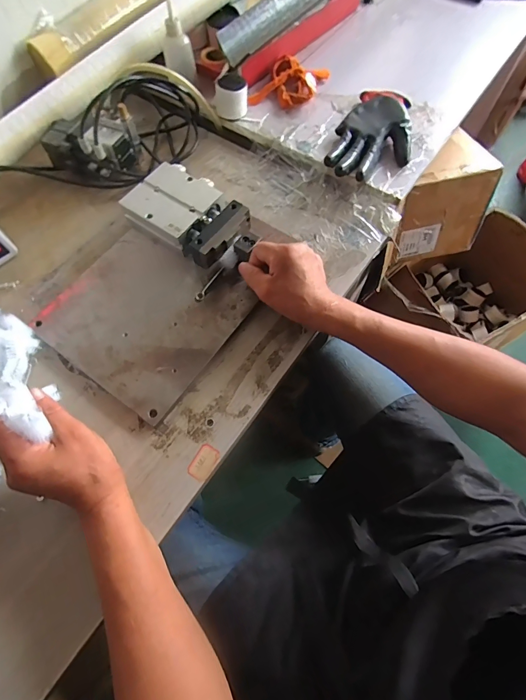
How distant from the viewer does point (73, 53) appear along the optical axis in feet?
1.859

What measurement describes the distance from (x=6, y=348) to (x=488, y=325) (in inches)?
47.46

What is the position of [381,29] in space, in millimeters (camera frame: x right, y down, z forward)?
(240, -653, 724)

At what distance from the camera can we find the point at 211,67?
0.625 m

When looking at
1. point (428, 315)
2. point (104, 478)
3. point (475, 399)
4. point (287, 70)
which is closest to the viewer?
point (104, 478)

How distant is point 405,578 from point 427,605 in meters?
0.086

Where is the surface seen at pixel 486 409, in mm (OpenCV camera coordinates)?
(234, 62, 371)

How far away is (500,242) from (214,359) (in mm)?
1010

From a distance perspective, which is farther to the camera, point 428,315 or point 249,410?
point 428,315

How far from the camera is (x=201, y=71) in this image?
62.0 centimetres

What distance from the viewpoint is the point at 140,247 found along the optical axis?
0.507m

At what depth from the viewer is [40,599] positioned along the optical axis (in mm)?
355

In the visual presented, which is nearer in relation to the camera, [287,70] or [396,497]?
[396,497]

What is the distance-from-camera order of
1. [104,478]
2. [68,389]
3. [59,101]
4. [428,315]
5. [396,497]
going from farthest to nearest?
[428,315] > [59,101] > [396,497] > [68,389] > [104,478]

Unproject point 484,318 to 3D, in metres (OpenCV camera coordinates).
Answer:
(0.685, -0.098, 1.100)

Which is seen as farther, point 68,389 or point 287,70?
point 287,70

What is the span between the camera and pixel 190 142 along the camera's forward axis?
1.917 feet

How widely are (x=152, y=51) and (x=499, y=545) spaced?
34.78 inches

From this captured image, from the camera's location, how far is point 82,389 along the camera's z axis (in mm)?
436

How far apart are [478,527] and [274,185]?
0.558 meters

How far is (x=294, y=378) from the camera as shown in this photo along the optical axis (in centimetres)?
106.4

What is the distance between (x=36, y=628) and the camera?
0.346 m

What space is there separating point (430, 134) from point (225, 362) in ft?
1.650
